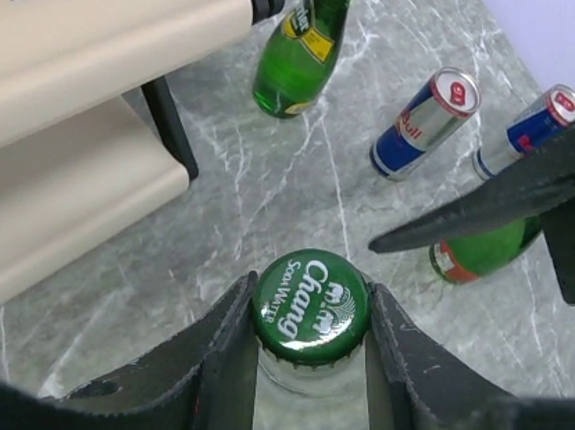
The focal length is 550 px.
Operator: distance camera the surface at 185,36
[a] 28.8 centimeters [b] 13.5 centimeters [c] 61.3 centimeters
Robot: a
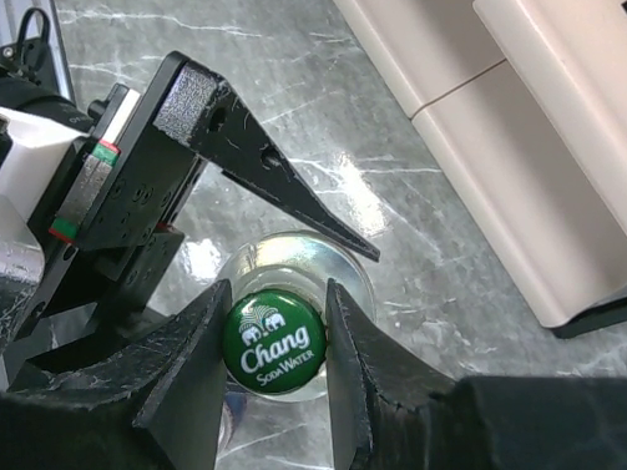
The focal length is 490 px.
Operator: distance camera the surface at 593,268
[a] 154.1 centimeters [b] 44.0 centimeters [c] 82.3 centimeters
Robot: b
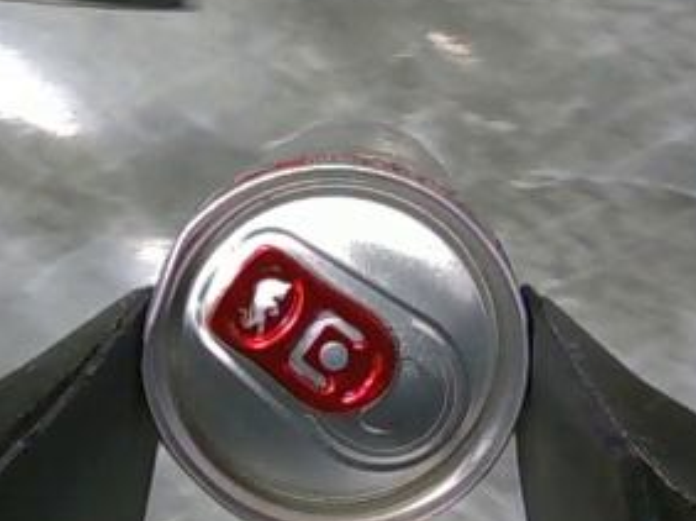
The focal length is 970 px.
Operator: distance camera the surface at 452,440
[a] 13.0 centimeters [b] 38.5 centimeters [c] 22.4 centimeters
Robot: a
